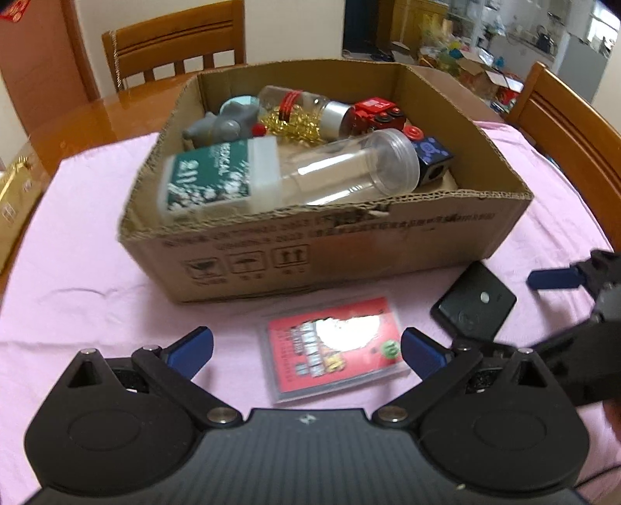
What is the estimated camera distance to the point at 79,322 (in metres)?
0.169

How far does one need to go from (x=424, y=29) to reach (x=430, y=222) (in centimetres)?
379.5

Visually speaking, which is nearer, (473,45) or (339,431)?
(339,431)

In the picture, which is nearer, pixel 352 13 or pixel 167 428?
pixel 167 428

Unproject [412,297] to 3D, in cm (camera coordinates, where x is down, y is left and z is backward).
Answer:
(2.5, -7.3, -19.1)

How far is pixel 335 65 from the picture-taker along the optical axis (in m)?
0.277

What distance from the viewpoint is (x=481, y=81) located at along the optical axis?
2116 mm

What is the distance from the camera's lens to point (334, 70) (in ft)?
0.927

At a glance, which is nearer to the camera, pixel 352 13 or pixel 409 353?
pixel 409 353

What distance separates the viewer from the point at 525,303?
0.188 metres

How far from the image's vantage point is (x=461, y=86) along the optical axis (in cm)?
45.2

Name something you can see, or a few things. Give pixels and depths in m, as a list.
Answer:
- red card case (334, 350): 0.163 m
- green-labelled white container (217, 177): 0.171 m
- open cardboard box (349, 249): 0.158 m
- red toy vehicle (375, 113): 0.252 m
- grey toy (221, 124): 0.200 m
- glossy wooden table (97, 113): 0.374 m

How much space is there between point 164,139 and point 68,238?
15.2cm

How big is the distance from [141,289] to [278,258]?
0.376ft

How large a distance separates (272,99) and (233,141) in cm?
7.9

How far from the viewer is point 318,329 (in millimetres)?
169

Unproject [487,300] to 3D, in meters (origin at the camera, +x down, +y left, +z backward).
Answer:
(0.029, -0.133, -0.182)

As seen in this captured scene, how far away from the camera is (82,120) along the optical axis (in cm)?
36.6
